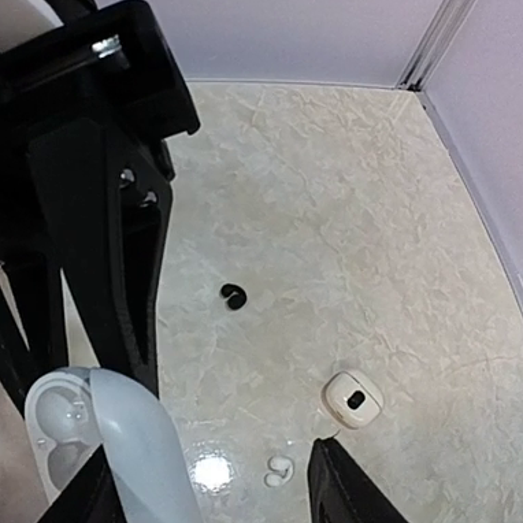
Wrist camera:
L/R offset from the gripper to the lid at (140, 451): left 16 mm
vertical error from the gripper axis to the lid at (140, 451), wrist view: up 10 mm
